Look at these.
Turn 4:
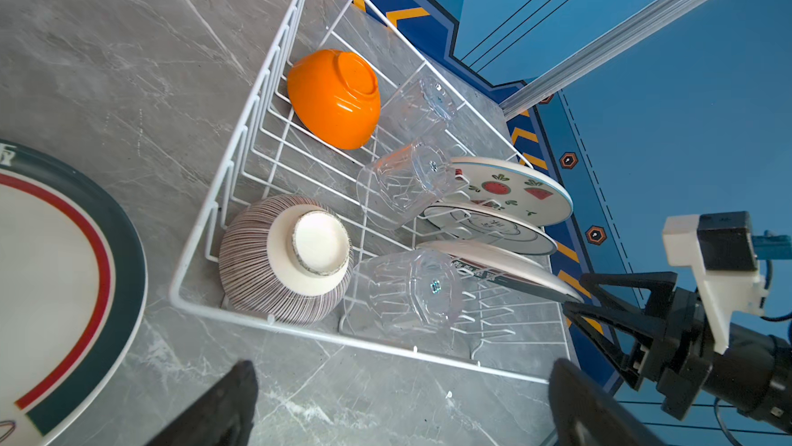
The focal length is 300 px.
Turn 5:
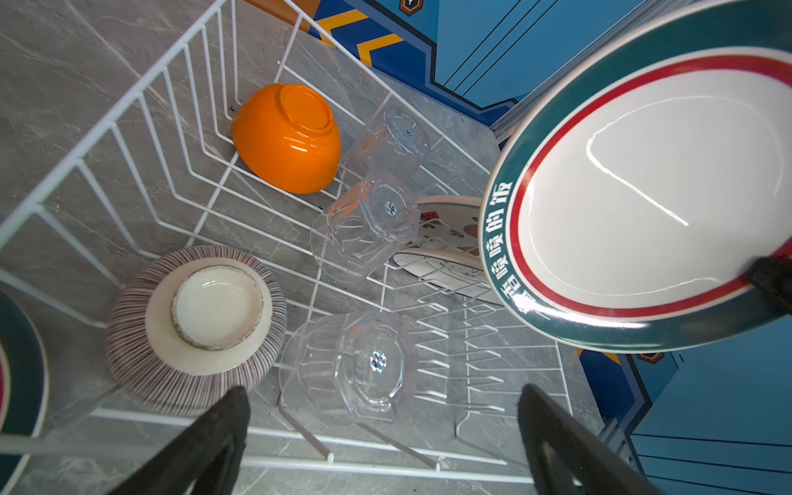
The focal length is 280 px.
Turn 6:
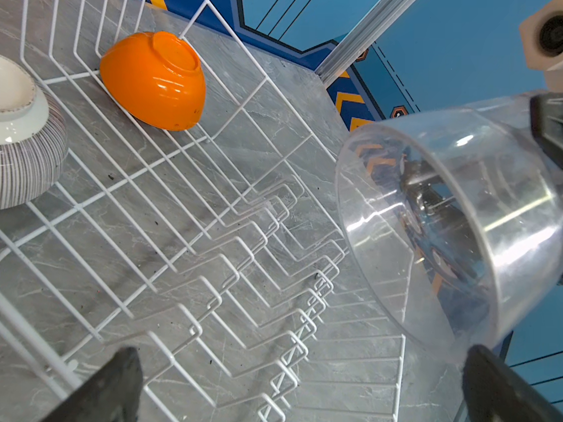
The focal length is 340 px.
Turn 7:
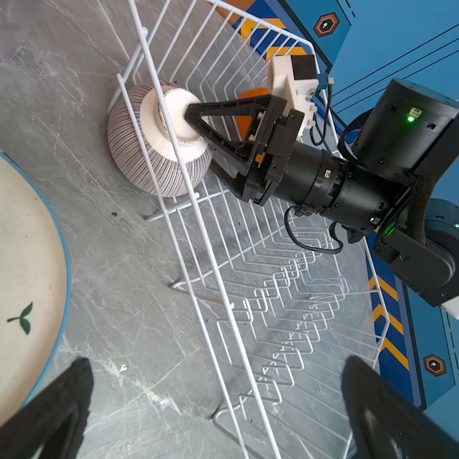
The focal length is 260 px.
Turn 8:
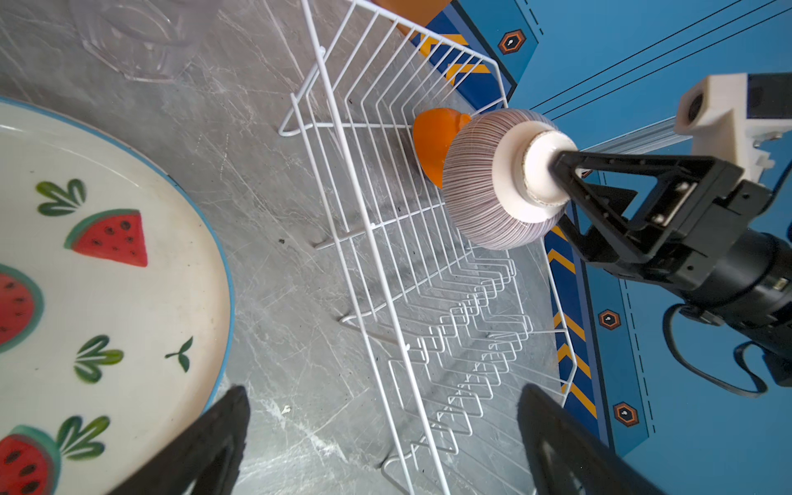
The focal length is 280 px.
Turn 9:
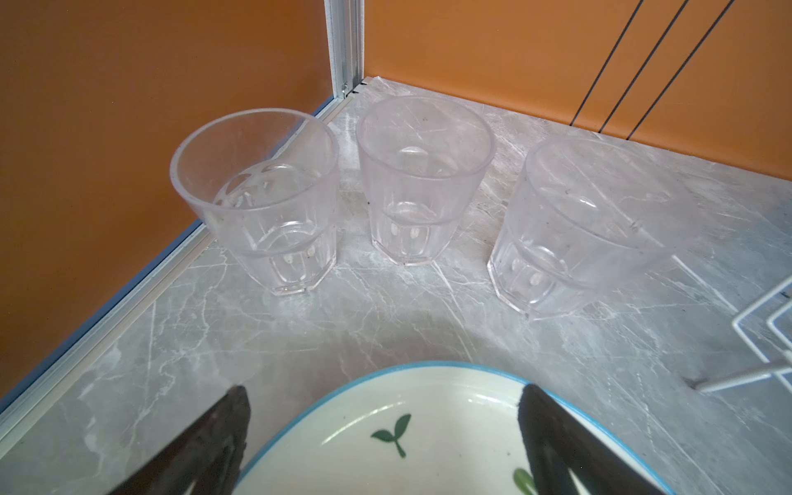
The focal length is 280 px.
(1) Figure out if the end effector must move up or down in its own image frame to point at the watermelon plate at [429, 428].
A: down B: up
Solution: A
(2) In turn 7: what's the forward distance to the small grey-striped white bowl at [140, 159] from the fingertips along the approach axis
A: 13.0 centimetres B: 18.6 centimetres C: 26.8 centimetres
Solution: B
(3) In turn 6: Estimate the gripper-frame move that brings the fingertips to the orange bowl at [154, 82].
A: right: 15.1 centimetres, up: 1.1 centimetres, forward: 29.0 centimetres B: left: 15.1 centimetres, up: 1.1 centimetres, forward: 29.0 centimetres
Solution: B
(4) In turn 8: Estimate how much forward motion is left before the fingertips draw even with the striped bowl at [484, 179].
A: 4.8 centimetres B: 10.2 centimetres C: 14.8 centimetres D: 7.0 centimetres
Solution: C
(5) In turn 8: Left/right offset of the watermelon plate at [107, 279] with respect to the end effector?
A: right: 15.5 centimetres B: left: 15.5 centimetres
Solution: B
